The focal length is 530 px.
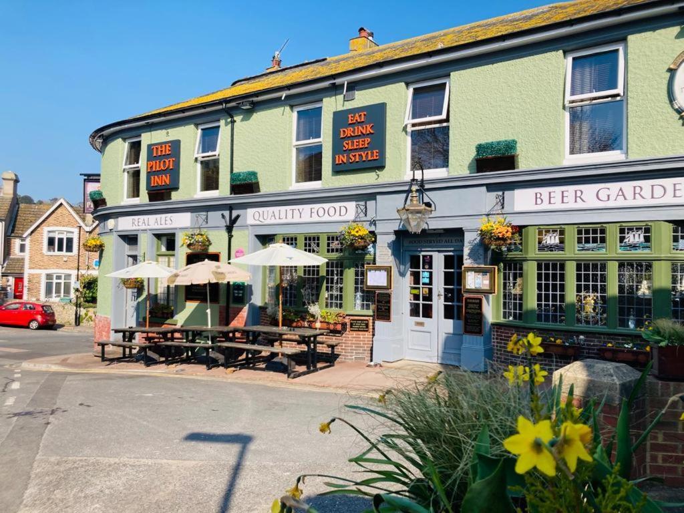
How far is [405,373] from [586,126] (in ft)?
18.6

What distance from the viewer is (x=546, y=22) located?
1072 cm

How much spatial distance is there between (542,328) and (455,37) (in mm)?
7615

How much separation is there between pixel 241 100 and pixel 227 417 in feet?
30.3

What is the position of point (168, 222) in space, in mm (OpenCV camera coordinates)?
(-5088, -1010, 15484)

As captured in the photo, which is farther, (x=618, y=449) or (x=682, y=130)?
(x=682, y=130)

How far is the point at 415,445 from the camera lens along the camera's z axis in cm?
281

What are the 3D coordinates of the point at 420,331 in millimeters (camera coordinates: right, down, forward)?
(1732, 1658, 11641)

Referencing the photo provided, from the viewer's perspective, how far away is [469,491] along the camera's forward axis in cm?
189

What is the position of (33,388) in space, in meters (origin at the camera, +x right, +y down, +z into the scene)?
(-5.91, 2.53, 10.12)

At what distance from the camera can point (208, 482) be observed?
16.4ft

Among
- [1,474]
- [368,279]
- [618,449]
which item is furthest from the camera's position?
[368,279]

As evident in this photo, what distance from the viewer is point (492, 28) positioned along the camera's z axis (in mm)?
12570

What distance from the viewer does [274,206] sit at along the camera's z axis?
13.6 meters

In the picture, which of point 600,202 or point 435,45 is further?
point 435,45

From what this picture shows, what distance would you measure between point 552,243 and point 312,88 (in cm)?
679

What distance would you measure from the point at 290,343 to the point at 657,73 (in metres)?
9.54

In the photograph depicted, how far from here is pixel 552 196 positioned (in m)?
9.86

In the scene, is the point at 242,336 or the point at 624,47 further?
the point at 242,336

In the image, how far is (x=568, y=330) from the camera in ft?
31.3

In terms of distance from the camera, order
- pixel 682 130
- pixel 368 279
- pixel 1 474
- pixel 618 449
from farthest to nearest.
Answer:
pixel 368 279
pixel 682 130
pixel 1 474
pixel 618 449

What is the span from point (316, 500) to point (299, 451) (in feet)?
4.74

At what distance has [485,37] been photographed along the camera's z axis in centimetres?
1088
